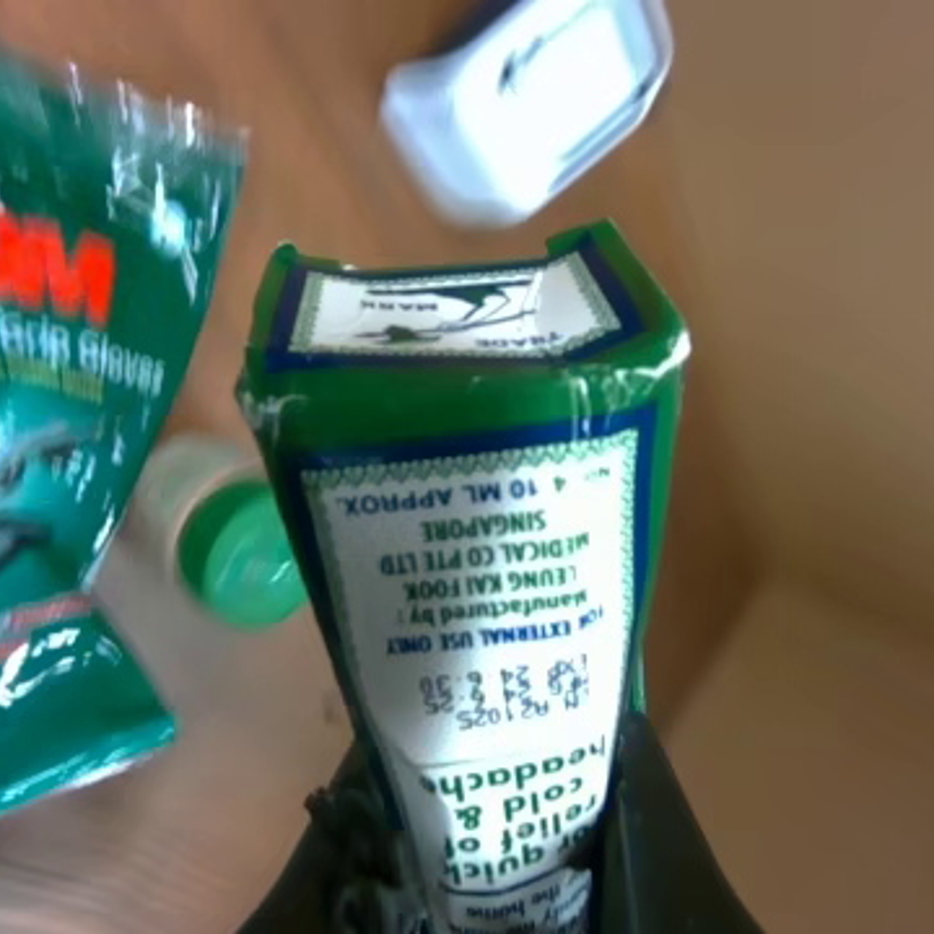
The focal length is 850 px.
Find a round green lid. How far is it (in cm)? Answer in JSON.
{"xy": [237, 566], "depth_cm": 35.7}
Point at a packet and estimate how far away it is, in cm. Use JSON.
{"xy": [24, 198], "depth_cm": 30.8}
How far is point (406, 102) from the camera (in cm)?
42.0
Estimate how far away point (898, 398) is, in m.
0.662
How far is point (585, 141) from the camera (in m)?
0.445
